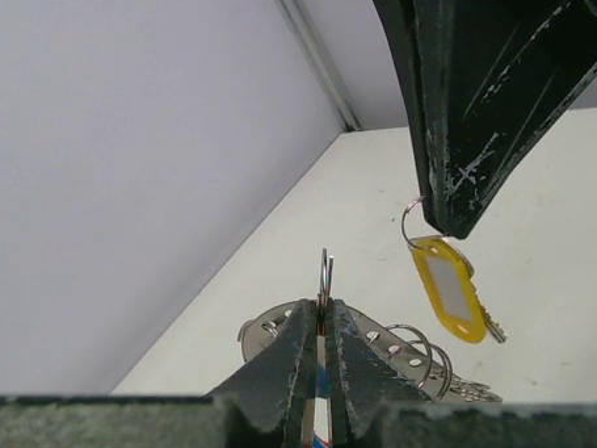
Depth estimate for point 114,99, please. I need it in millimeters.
722
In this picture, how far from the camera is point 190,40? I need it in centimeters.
79.4
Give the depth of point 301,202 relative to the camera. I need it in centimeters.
84.2
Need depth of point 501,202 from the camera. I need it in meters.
0.590
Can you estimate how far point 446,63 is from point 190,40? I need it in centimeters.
71.1
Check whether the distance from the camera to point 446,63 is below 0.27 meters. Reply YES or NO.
YES.
